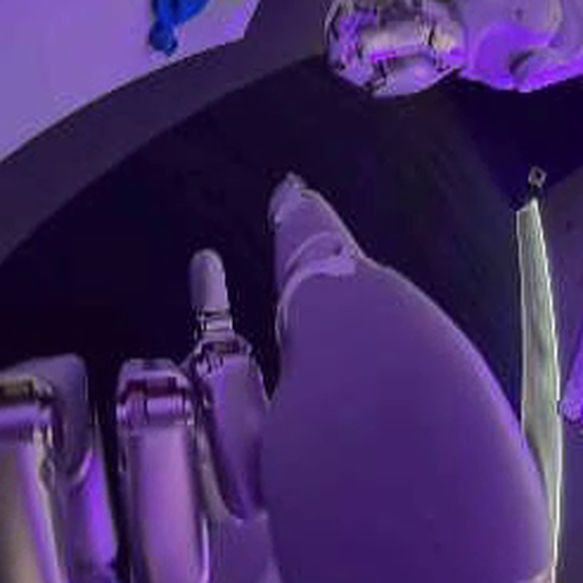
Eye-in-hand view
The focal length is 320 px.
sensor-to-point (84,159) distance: 11.0 in
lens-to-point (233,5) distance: 11.8 in
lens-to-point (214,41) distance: 12.9 in
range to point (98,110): 9.7 in
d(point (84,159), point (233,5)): 8.1 in
